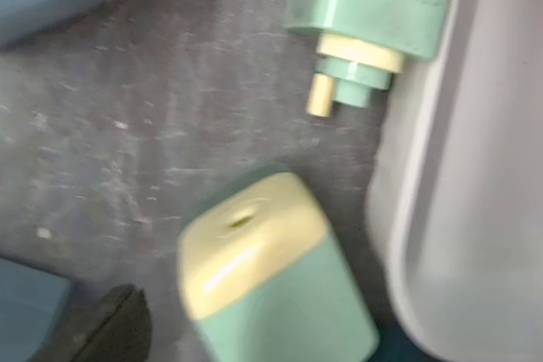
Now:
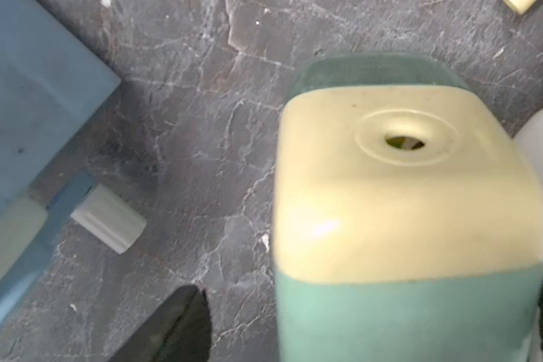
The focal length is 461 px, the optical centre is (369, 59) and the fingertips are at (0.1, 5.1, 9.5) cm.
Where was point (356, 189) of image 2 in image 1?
[215, 258]
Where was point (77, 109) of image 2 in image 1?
[48, 307]
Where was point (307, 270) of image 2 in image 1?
[211, 313]
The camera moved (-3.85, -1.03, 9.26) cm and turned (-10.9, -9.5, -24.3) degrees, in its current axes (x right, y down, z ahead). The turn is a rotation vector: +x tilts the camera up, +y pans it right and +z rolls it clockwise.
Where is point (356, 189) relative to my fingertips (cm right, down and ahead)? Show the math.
In image 1: (215, 258)
Lens distortion: small, but non-square pixels can throw off triangulation
Depth ≈ 8.8 cm
Right of the camera ≈ -0.3 cm
Down from the camera ≈ 2.3 cm
From the fingertips = (right, down, depth) - fingertips = (-0.3, 2.3, 8.8) - (0.1, 5.1, 9.5) = (-0.4, -2.8, -0.7) cm
Would closing now pinch that exact spot? no
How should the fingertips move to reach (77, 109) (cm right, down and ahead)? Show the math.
In image 1: (48, 307)
Lens distortion: small, but non-square pixels can throw off triangulation
Depth ≈ 11.8 cm
Right of the camera = (x - centre x) * depth / focal length = (77 - 369) * 11.8 / 461 = -7.5 cm
Down from the camera = (y - centre y) * depth / focal length = (109 - 59) * 11.8 / 461 = 1.3 cm
From the fingertips = (right, down, depth) - fingertips = (-7.5, 1.3, 11.8) - (0.1, 5.1, 9.5) = (-7.6, -3.8, 2.3) cm
Would closing now pinch that exact spot? no
